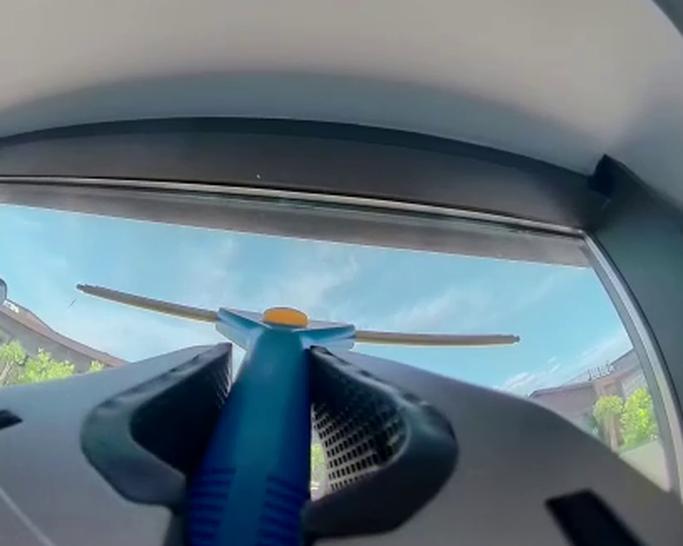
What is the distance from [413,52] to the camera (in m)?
0.210

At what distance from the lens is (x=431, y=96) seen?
0.251m

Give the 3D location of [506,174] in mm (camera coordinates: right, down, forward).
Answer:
(237, -125, 320)

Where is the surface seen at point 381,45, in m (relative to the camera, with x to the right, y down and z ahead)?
(0.057, -0.230, 0.203)

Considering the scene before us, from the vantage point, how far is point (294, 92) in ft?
0.774

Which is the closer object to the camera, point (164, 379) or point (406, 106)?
point (164, 379)

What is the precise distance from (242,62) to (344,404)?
31.2cm

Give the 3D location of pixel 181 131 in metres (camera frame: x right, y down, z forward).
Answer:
(-0.202, -0.182, 0.244)

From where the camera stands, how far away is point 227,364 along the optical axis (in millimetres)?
94

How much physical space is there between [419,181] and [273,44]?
234 mm

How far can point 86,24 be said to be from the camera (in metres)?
0.102

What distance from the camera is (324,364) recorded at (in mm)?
92

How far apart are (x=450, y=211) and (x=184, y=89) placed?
37.1 centimetres

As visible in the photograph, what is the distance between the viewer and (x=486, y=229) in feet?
1.142

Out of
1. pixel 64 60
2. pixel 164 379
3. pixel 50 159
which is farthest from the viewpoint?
pixel 50 159

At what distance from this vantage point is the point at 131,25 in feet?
0.420

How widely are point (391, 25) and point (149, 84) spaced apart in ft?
0.966

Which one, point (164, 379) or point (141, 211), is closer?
point (164, 379)

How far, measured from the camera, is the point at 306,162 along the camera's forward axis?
0.278 m

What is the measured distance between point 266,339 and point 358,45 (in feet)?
0.932

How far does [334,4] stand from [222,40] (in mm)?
125

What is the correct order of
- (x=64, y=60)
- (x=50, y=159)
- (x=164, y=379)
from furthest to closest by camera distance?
(x=50, y=159) > (x=64, y=60) > (x=164, y=379)

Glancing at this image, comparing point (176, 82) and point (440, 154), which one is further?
point (440, 154)
